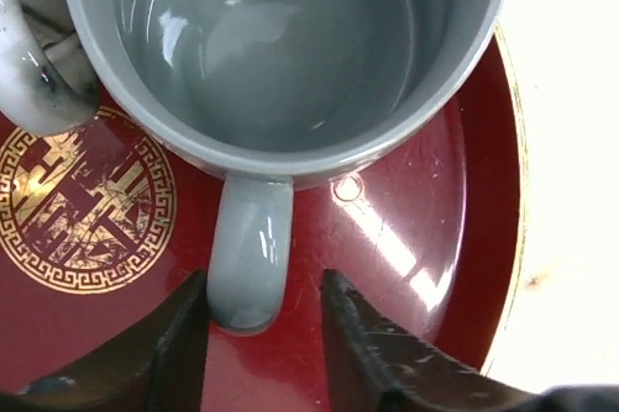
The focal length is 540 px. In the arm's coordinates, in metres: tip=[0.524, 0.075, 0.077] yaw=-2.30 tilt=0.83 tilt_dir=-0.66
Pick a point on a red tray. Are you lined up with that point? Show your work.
Red tray: at (412, 226)
Spot straight below the gripper: (265, 283)
Offset right in the picture ≈ 0.050 m
Offset up in the picture ≈ 0.013 m
Picture right, in the arm's axes = (cos(yaw), sin(yaw)) = (cos(-2.30), sin(-2.30)) = (-0.666, -0.746)
Picture up, in the arm's axes = (-sin(yaw), cos(yaw)) = (0.746, -0.666)
Move = offset right × picture right + offset up × picture up = 0.050 × (-0.666, -0.746) + 0.013 × (0.746, -0.666) = (-0.024, -0.046) m
Target = tip + move = (0.524, 0.075) + (-0.024, -0.046) = (0.500, 0.029) m
Length of the move = √((-0.024)² + (-0.046)²) = 0.052 m
Lined up (within 0.02 m)? 0.052 ≥ 0.02, so no
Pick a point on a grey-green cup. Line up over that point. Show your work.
Grey-green cup: at (284, 35)
Spot straight below the gripper: (265, 283)
Offset right in the picture ≈ 0.004 m
Offset up in the picture ≈ 0.077 m
Picture right, in the arm's axes = (cos(yaw), sin(yaw)) = (cos(-2.30), sin(-2.30)) = (-0.666, -0.746)
Picture up, in the arm's axes = (-sin(yaw), cos(yaw)) = (0.746, -0.666)
Move = offset right × picture right + offset up × picture up = 0.004 × (-0.666, -0.746) + 0.077 × (0.746, -0.666) = (0.055, -0.054) m
Target = tip + move = (0.524, 0.075) + (0.055, -0.054) = (0.579, 0.021) m
Length of the move = √(0.055² + (-0.054)²) = 0.077 m
Already lined up (within 0.02 m)? 0.077 ≥ 0.02, so no
